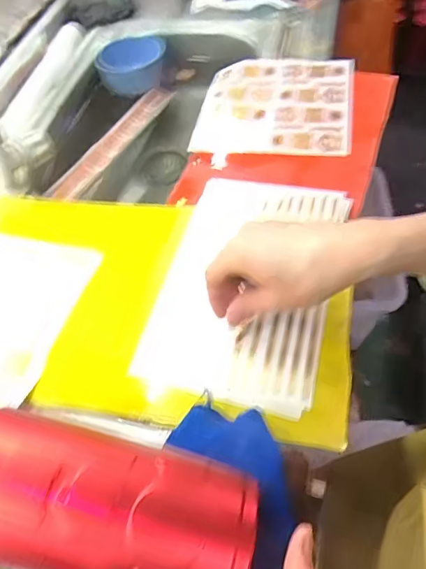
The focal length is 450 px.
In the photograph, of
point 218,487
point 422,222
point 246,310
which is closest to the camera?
point 218,487

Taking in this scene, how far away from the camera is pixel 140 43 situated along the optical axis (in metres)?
0.776

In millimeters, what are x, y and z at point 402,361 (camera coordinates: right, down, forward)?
(465, 187, 1101)

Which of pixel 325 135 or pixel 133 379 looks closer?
pixel 133 379

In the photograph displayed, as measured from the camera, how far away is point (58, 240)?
0.511 meters

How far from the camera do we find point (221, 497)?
26.1 cm

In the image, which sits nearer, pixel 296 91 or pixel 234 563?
pixel 234 563

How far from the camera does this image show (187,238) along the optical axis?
0.494 m

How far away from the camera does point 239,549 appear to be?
0.246 m

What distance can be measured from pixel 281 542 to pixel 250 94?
55.4 centimetres

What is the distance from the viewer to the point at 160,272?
1.565 ft

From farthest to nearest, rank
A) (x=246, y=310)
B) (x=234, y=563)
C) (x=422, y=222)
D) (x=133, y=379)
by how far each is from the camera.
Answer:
(x=133, y=379), (x=246, y=310), (x=422, y=222), (x=234, y=563)

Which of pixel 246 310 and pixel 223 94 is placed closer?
pixel 246 310

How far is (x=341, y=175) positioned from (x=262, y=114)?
0.160 metres

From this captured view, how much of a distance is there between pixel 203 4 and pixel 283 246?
69.0cm

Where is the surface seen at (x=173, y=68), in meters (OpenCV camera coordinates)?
(-0.068, -0.374, 0.779)

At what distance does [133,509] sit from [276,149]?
44.6 cm

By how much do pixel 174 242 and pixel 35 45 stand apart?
1.614ft

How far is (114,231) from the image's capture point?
0.500 metres

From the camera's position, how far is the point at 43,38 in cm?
74.5

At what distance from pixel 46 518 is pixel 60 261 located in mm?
312

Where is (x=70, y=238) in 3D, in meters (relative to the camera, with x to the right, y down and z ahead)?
(-0.161, -0.052, 0.508)

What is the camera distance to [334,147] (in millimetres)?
552
